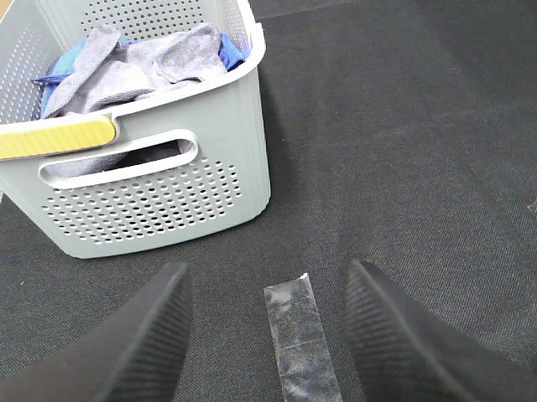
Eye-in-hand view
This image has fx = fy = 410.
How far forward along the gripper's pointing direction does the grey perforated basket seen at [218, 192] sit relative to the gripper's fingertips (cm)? 25.6 centimetres
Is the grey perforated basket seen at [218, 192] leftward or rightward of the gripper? left
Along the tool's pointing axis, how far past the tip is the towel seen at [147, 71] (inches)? 16.8 inches
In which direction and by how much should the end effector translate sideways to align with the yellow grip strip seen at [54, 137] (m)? left by 0.139 metres
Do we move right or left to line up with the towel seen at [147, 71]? left
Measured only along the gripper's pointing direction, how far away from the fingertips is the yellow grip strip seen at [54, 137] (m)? 0.171 metres
